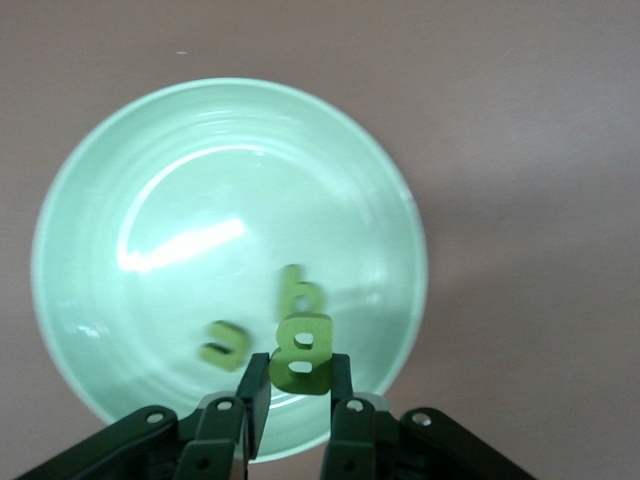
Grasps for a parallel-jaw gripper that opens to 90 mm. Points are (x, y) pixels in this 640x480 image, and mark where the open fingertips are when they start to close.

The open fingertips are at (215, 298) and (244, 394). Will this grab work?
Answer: No

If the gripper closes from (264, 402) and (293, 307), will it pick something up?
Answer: No

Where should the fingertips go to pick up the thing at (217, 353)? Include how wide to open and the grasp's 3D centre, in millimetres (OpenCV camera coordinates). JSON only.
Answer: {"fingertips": [[212, 380], [244, 313]], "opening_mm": 42, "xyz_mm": [-54, 58, 219]}

